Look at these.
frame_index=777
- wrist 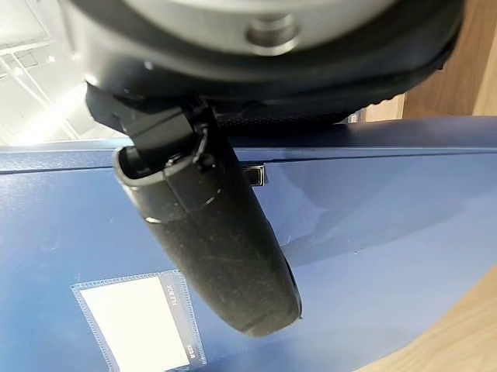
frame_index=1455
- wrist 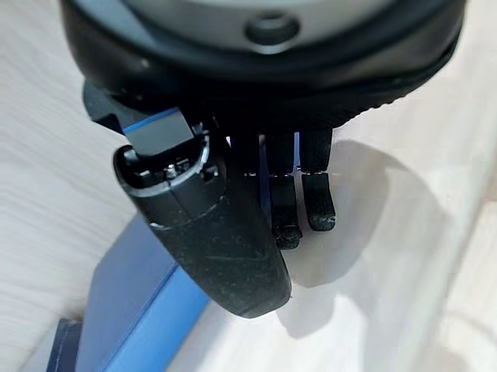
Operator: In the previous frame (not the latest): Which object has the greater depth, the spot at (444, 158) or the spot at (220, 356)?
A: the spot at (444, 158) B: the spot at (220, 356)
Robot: B: the spot at (220, 356)
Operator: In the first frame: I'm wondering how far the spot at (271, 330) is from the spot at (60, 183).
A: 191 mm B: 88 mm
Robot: B: 88 mm
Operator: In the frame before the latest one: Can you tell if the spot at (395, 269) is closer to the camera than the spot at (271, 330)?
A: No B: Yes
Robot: A: No
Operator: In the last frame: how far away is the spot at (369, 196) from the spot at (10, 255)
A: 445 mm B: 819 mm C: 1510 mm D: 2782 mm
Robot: A: 445 mm
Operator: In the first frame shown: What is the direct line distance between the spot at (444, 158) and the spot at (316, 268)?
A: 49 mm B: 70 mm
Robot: B: 70 mm
